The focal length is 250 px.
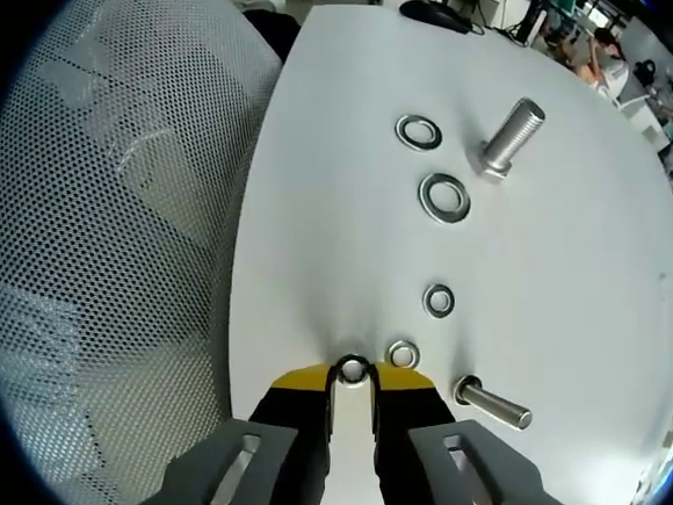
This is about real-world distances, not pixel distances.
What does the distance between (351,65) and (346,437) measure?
29.6 cm

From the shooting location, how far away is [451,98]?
6.75 inches

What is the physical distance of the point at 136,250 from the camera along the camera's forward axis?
114 mm

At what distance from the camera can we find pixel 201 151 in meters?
0.158

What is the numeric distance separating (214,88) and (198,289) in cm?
16.4

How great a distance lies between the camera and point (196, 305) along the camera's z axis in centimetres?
15.2

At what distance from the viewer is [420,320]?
128 millimetres

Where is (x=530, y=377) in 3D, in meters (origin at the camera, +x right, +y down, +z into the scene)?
(0.133, 0.086, 0.112)

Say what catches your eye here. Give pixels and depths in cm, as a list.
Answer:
- smaller bolt (493, 403): 8.0 cm
- steel threaded stud (511, 134): 10.8 cm

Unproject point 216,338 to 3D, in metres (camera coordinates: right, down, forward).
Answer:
(-0.089, 0.063, 0.158)

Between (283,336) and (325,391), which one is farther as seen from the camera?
(283,336)

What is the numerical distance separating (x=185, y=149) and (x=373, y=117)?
5.61 inches

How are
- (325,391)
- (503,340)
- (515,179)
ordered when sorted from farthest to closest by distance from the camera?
(515,179)
(503,340)
(325,391)

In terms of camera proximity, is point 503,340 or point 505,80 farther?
point 505,80

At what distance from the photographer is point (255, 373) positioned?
12.5 centimetres

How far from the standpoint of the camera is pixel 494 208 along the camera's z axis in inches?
5.63

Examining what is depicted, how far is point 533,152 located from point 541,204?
56 millimetres

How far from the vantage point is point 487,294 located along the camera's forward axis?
0.424ft
